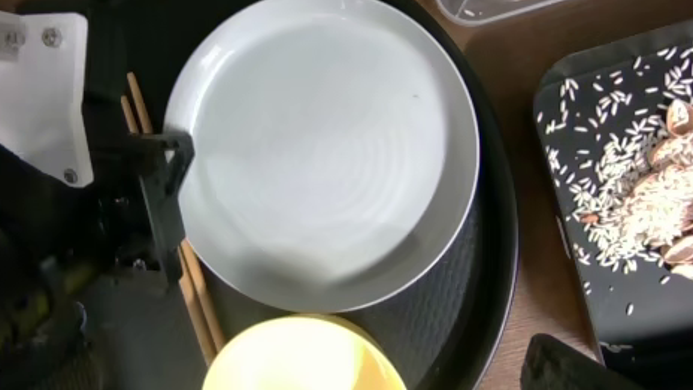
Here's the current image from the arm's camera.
Depth of the surface at (188, 233) from the viewer? Report lengths in mm. Format: JSON
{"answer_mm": 294}
how far away is the surface at (336, 157) from the camera in this shot
Report lengths in mm. Format: JSON
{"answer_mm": 295}
Guess how far the surface at (626, 360) is from the lens. Report lengths in mm. Format: JSON
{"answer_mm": 291}
how far away is the surface at (516, 378) from the camera in this shot
Report lengths in mm. Format: JSON
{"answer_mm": 300}
Tell me the distance from the viewpoint to the surface at (542, 81). Report lengths in mm. Format: JSON
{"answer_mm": 282}
